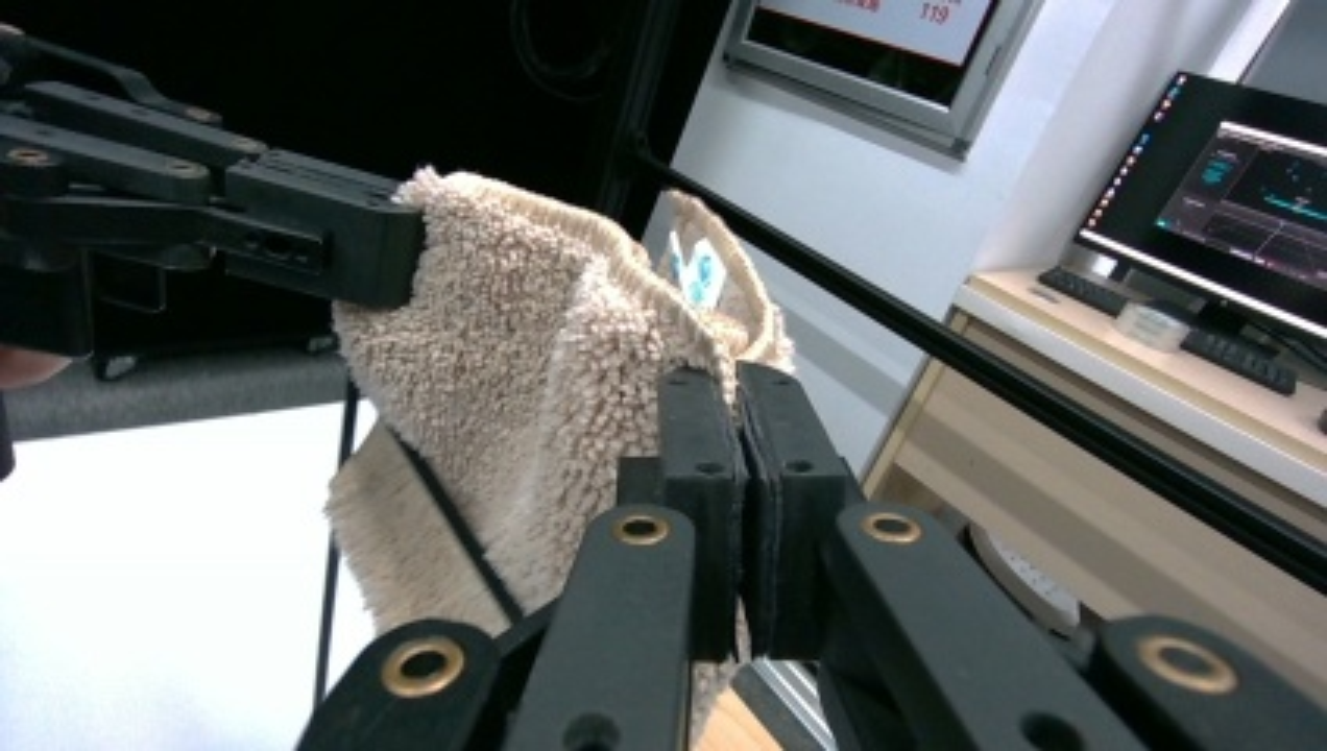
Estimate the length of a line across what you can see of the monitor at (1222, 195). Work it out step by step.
Actual size ~ 37.8 cm
Opposite edges: (1199, 295), (1248, 88)
Size in the image = sqrt((1248 - 1199)**2 + (295 - 88)**2) = 213 px
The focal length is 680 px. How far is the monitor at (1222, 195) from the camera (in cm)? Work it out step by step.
Distance = focal length * actual size / size in the image = 680 * 37.8 / 213 = 120.7 cm
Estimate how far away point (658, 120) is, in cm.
148.8
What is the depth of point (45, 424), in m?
1.32
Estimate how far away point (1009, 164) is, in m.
1.15
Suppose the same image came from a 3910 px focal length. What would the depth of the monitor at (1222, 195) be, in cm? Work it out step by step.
Distance = focal length * actual size / size in the image = 3910 * 37.8 / 213 = 693.9 cm
